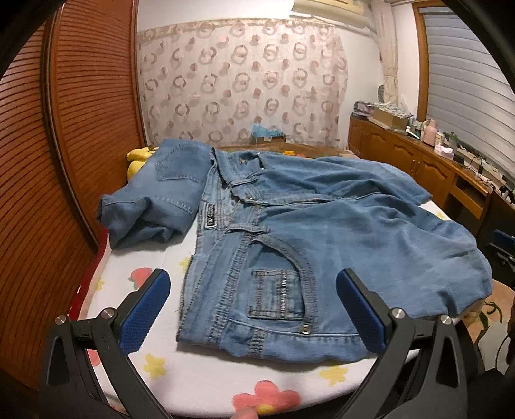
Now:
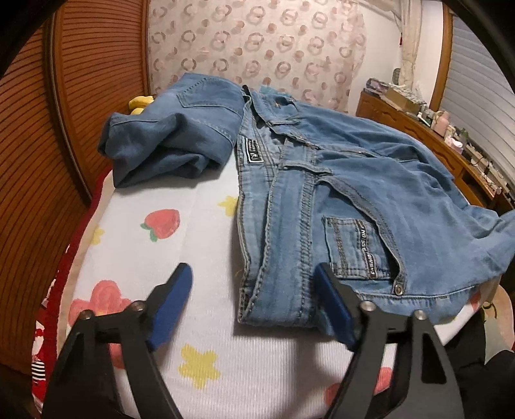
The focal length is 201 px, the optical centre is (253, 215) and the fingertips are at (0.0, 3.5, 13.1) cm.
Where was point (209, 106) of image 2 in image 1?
[176, 178]
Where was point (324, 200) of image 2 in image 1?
[256, 256]
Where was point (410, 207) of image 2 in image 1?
[356, 246]
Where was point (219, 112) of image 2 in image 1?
[183, 185]
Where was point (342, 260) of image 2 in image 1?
[258, 304]
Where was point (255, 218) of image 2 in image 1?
[196, 275]
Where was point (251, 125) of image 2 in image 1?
[216, 188]
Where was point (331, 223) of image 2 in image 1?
[257, 275]
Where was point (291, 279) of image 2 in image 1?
[209, 316]
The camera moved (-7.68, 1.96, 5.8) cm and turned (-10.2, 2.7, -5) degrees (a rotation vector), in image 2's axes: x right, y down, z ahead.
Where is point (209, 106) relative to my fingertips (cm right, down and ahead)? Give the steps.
Same point in image 1: (176, 178)
Lens distortion: large, but it has little effect on this depth
Without the rotation = (176, 178) rotated by (10.2, -2.7, 5) degrees = (166, 131)
Disparity in x = 166 - 209 = -43 px
Pixels from centre = 166 - 253 = -87 px
Depth = (focal length * move right - pixels from centre * move ahead) / disparity = (201 * (-7.68) - (-87) * 5.8) / (-43) = (-1543.68 - (-504.6)) / (-43) = -1039.08 / (-43) = 24.2 cm
Right of the camera ≈ -6.0 cm
Down from the camera ≈ -15.0 cm
Offset = (right, down, depth) - fingertips = (-6.0, -15.0, 24.2) - (0.0, 3.5, 13.1) = (-6.0, -18.5, 11.1) cm
Between the fingers? no
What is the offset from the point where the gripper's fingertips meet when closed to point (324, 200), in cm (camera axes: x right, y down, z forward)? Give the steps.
Same point in image 1: (256, 256)
Lens distortion: small
Without the rotation = (256, 256) rotated by (10.2, -2.7, 5) degrees = (245, 219)
Disparity in x = 245 - 324 = -79 px
Pixels from centre = 245 - 253 = -8 px
Depth = (focal length * move right - pixels from centre * move ahead) / disparity = (201 * (-7.68) - (-8) * 5.8) / (-79) = (-1543.68 - (-46.4)) / (-79) = -1497.28 / (-79) = 19.0 cm
Right of the camera ≈ 7.1 cm
Down from the camera ≈ -1.5 cm
Offset = (right, down, depth) - fingertips = (7.1, -1.5, 19.0) - (0.0, 3.5, 13.1) = (7.1, -5.0, 5.9) cm
Between the fingers? no
